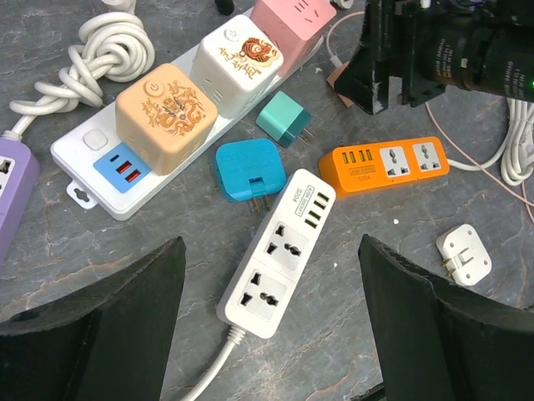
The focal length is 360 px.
**Say left or right: where is the gripper relative to the white power strip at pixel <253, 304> in the picture?**
right

**Is the gripper's aim off from the pink cube at pixel <293, 21> by more than 0.045 m? Return a boolean.**
False

**Assess: does a 0.14 m forward motion of the gripper leave the fingertips short of the pink cube at pixel <293, 21>? Return a boolean.**
True

**which way does the pink cube at pixel <293, 21> move in the image to get to the white power strip, up or down?**
down

